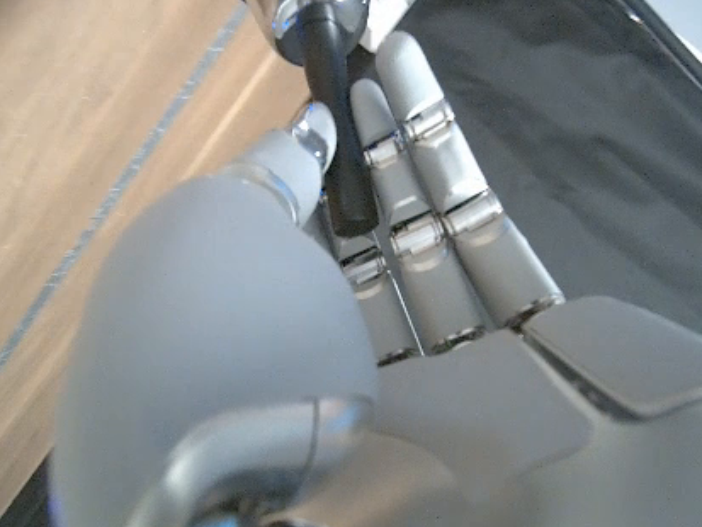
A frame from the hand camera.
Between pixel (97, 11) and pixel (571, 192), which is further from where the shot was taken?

pixel (571, 192)

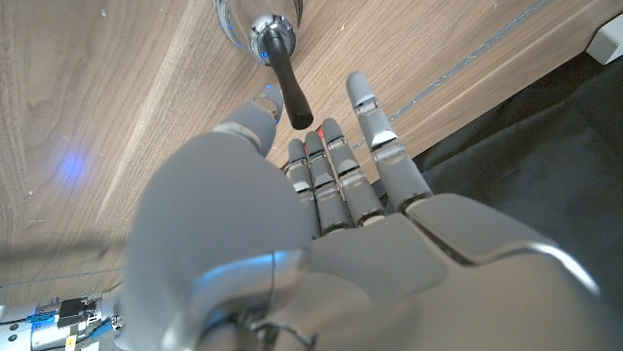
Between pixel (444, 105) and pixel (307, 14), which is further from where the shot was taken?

pixel (444, 105)

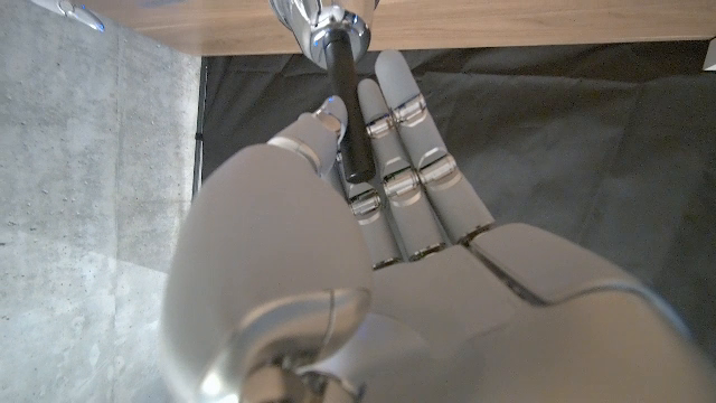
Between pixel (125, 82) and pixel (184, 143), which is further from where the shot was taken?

pixel (184, 143)

